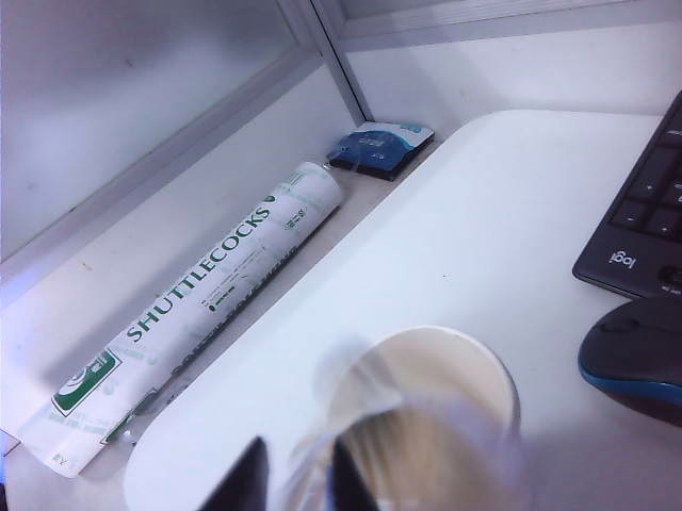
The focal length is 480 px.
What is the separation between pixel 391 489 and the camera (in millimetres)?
167

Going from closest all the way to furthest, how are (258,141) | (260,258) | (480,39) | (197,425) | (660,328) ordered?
1. (660,328)
2. (197,425)
3. (480,39)
4. (260,258)
5. (258,141)

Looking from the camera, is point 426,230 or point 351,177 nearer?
point 426,230

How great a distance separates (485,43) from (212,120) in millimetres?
301

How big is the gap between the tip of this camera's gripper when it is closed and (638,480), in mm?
186

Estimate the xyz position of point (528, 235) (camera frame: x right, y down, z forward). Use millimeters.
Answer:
(128, -13, 343)

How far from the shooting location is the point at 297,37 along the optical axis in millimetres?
580

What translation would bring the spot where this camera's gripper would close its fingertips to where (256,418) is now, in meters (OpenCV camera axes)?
(-0.054, 0.076, 0.239)

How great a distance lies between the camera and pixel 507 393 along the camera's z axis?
0.17 m

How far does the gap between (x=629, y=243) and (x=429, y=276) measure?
13.2 cm

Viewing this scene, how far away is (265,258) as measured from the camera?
514 mm

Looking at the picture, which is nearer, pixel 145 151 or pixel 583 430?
pixel 583 430

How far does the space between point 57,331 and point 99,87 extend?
0.26 meters

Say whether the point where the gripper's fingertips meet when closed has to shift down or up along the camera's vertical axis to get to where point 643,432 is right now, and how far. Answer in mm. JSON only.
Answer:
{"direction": "down", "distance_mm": 44}

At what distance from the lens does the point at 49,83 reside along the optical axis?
456 millimetres

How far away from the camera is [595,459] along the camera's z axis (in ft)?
0.73

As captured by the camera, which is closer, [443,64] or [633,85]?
[633,85]

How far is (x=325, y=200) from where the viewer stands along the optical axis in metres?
0.55

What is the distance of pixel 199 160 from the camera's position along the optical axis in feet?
1.82

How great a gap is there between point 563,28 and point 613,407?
0.29m

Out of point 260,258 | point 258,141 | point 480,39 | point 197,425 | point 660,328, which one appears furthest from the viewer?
point 258,141

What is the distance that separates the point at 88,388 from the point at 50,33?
0.33 metres

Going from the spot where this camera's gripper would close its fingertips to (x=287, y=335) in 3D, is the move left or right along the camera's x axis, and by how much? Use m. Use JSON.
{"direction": "left", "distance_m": 0.038}

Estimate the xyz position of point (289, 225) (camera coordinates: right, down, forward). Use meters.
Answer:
(-0.063, -0.032, 0.528)

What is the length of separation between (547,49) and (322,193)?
26.3 cm

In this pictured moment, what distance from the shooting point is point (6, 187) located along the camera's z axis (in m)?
0.46

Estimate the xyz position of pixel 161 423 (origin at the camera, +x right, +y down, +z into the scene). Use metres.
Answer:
(-0.143, 0.130, 0.375)
